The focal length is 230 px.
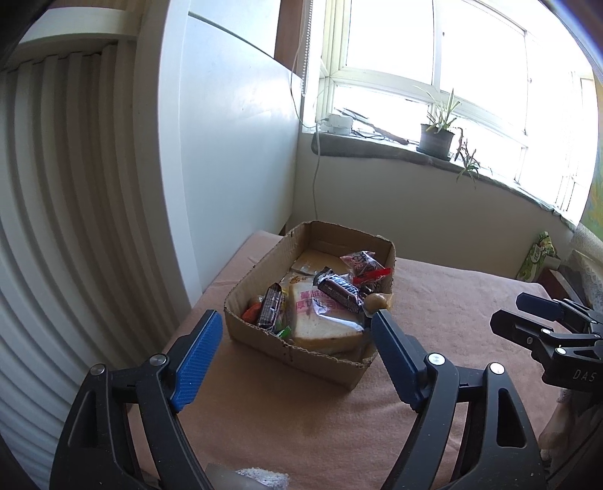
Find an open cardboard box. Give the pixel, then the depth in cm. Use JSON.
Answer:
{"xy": [264, 341], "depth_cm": 22.1}

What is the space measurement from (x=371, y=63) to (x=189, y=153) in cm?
151.6

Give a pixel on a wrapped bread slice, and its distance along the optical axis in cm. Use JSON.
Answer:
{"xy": [320, 320], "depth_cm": 25.8}

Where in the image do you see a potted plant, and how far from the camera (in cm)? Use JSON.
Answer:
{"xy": [437, 132], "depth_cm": 64.1}

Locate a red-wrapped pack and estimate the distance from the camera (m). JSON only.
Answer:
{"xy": [364, 264], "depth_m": 0.298}

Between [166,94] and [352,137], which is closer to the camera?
[166,94]

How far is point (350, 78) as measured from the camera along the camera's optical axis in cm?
114.9

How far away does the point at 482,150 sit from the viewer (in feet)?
3.799

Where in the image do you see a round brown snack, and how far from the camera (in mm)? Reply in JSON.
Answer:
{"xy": [375, 301], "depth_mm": 251}

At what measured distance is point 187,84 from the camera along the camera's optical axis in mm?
190

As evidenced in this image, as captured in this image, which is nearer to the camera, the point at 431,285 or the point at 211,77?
the point at 211,77

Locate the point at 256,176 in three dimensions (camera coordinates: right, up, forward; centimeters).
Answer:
(-8.7, 15.8, 47.6)

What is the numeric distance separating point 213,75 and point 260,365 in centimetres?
36.7

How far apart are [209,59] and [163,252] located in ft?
0.831

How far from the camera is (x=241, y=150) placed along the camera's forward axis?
374mm

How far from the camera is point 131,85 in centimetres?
14.3

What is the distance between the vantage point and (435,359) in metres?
0.067

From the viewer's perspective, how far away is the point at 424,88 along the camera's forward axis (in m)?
1.058

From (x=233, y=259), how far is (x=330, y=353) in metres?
0.251

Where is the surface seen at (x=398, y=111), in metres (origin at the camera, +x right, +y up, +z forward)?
(0.649, 0.886, 1.182)

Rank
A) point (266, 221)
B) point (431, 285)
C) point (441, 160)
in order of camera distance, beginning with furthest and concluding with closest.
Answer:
point (441, 160)
point (266, 221)
point (431, 285)

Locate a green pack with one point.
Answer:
(537, 256)

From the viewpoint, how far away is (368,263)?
0.970ft
